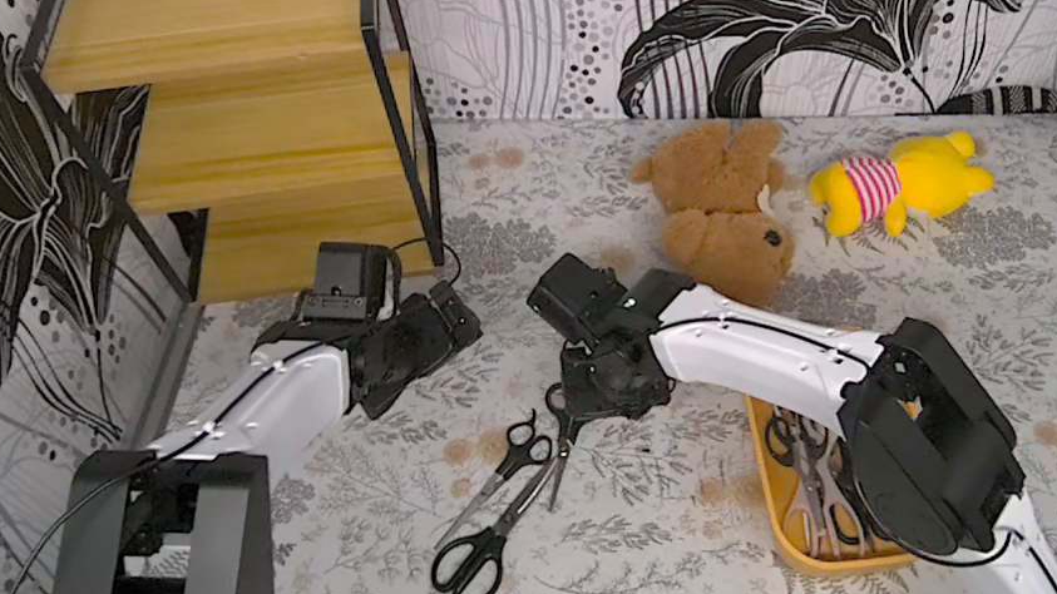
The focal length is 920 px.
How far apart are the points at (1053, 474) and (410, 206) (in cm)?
71.6
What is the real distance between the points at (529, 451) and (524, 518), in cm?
7.0
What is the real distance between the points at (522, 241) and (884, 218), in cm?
43.5
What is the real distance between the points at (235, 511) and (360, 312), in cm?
28.8
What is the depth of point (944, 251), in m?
1.10
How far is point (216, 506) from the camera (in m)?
0.46
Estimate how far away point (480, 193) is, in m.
1.16
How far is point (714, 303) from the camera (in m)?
0.69
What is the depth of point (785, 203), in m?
1.15
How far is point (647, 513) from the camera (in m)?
0.90
